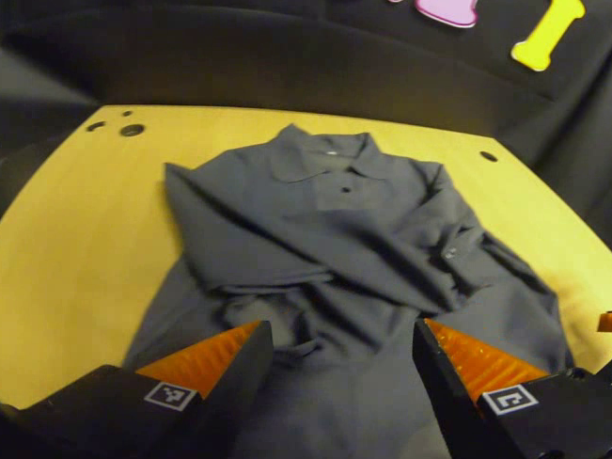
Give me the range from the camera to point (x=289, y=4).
392 millimetres
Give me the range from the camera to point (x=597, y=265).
380 millimetres
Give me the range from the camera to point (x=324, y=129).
622 millimetres
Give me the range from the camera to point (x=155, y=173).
428 millimetres
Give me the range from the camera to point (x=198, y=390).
82 millimetres
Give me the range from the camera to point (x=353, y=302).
293 millimetres
